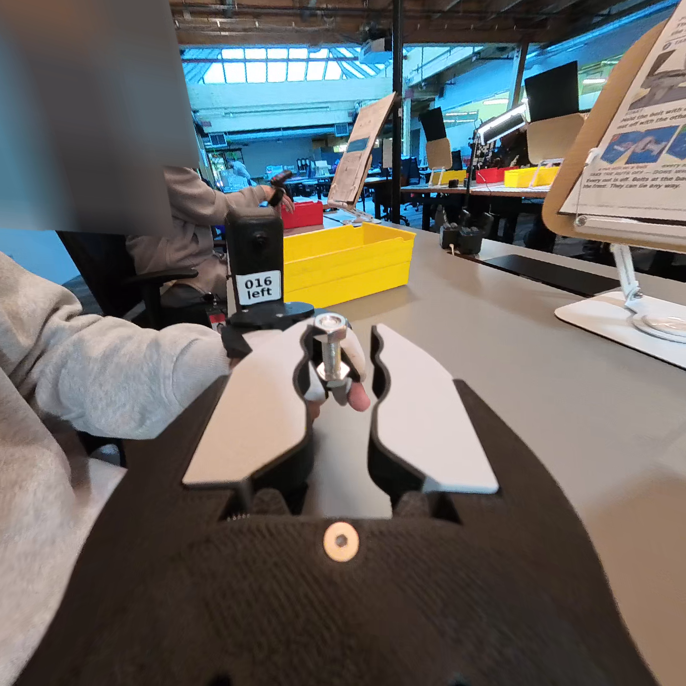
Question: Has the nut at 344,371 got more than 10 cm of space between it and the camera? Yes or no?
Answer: yes

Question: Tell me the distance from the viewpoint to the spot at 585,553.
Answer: 0.053 m

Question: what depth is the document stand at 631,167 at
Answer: 0.325 m

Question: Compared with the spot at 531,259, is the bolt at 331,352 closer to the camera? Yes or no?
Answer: yes

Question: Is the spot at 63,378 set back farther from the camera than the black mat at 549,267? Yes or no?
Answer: no

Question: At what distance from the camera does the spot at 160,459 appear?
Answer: 0.068 m

